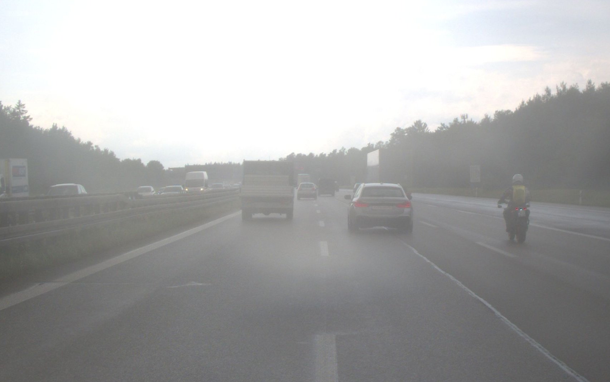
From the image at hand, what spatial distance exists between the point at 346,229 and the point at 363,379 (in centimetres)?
2430

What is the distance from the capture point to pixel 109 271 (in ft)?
68.7

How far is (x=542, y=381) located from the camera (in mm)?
9697

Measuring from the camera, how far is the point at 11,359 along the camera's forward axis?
10614 millimetres

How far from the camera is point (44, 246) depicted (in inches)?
970

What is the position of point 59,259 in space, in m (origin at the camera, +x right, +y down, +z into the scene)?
(-4.32, 1.19, 21.63)

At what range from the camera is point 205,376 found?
386 inches

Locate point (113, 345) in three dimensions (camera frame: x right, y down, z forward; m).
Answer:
(-1.81, 1.45, 11.61)

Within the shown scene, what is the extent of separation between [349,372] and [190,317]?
4616 millimetres

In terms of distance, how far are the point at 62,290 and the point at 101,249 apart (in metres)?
7.84

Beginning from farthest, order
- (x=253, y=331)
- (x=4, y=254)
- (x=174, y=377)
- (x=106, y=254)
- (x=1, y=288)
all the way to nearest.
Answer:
(x=106, y=254) → (x=4, y=254) → (x=1, y=288) → (x=253, y=331) → (x=174, y=377)

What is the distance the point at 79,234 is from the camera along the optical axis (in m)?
23.9

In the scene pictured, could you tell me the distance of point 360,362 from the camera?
10493mm

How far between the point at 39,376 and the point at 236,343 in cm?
260

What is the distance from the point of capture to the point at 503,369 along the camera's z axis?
398 inches

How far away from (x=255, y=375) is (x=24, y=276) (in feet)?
32.5

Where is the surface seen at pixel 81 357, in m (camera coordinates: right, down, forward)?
(-1.97, 1.45, 10.82)

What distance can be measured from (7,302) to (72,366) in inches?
237

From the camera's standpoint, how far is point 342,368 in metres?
10.1

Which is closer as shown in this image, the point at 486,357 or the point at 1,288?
the point at 486,357

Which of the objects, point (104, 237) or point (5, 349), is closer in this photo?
point (5, 349)

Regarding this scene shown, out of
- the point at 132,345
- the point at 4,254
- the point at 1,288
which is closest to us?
the point at 132,345

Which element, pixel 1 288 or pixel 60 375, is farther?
pixel 1 288
